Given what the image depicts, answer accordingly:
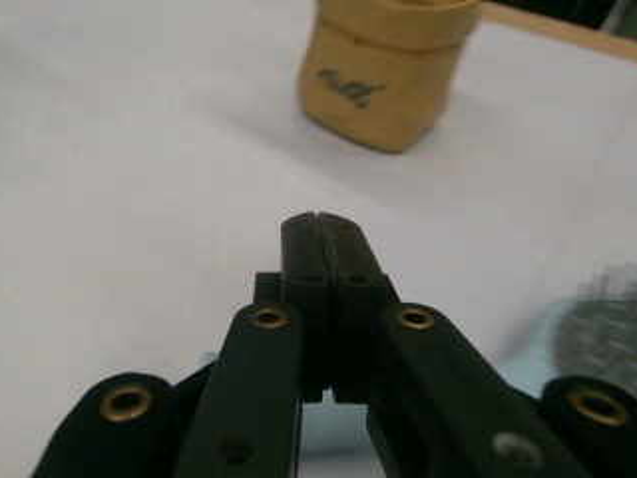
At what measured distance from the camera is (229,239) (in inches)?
7.90

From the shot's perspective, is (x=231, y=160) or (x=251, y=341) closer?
(x=251, y=341)

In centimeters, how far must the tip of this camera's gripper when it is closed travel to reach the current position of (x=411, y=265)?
9.7

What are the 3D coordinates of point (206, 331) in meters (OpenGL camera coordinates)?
(-0.044, -0.036, -0.167)

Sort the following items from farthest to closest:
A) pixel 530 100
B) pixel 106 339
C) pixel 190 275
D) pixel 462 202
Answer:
pixel 530 100 → pixel 462 202 → pixel 190 275 → pixel 106 339

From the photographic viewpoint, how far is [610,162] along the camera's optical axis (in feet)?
0.873

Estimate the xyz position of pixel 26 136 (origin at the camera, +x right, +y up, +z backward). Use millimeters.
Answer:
(-173, 61, -241)

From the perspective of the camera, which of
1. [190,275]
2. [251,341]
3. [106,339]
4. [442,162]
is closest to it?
[251,341]

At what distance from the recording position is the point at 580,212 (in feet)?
0.767

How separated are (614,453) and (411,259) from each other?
0.150m

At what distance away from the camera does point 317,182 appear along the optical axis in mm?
234

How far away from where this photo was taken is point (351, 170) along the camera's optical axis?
0.243 m

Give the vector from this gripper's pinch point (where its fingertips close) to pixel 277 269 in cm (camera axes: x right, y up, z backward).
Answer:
(-1.7, -0.7, -7.8)

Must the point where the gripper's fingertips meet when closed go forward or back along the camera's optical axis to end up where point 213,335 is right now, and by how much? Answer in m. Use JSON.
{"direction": "forward", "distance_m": 0.054}

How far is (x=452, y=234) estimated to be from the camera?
216mm

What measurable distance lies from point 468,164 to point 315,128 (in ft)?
0.302

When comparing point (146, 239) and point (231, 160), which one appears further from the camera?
point (231, 160)

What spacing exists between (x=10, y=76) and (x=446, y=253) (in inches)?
12.24

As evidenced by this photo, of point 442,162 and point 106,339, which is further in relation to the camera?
point 442,162

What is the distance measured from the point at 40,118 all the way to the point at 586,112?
1.168ft

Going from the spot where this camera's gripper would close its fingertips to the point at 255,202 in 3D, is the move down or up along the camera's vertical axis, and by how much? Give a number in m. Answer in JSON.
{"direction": "up", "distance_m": 0.025}

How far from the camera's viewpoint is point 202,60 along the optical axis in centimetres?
31.9

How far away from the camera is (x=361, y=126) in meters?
0.240

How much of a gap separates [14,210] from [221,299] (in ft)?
0.393

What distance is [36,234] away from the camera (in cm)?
19.3

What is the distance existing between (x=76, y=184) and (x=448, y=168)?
0.668 ft

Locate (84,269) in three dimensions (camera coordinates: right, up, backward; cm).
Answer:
(-10.3, -1.4, -18.1)
